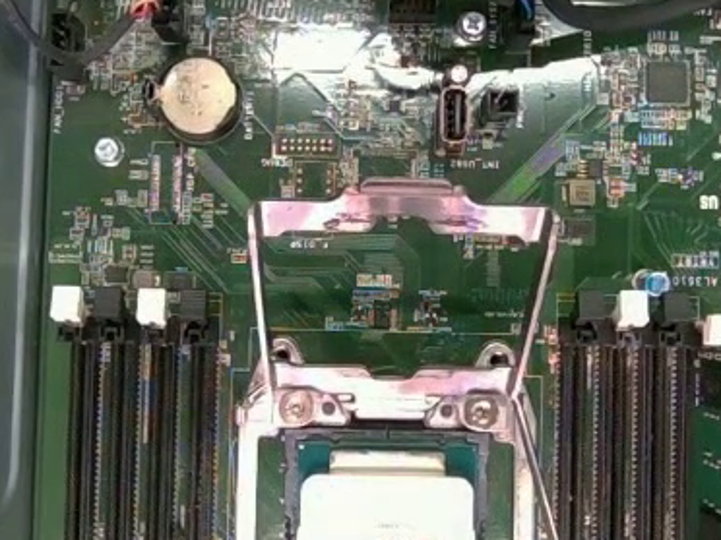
Would turning the camera left swing it away from or toward the green motherboard at (x=669, y=179)?

Away from

Which way should the round coin battery at (x=202, y=97) be pushed to move it toward the nearest side edge of the photo, left or right?

Left

